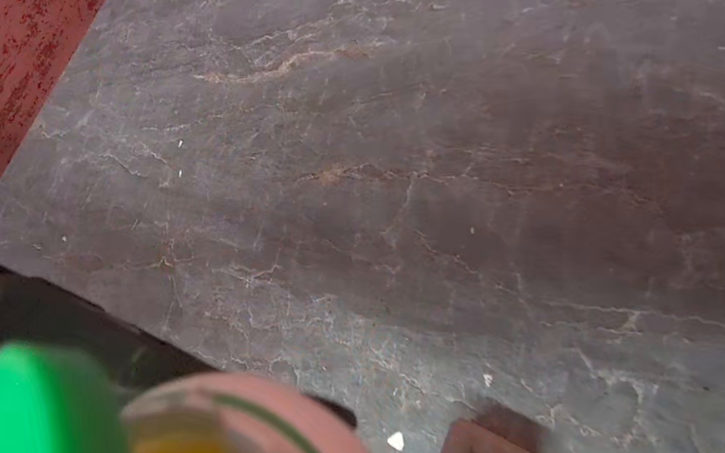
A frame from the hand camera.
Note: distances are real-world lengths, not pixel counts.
[INFO] d(the spot at pixel 557,70, the spot at pixel 477,321): 15.5 centimetres
[INFO] the spot at pixel 394,110 distance from viewpoint: 41.0 centimetres
[INFO] camera-to-spot at pixel 11,221 distance: 53.6 centimetres
[INFO] true distance the spot at pixel 394,110 to the spot at pixel 617,3: 14.7 centimetres
[INFO] depth reading for the spot at pixel 557,70: 37.5 centimetres
[INFO] the spot at pixel 374,116 or the spot at pixel 596,153 nearer camera: the spot at pixel 596,153
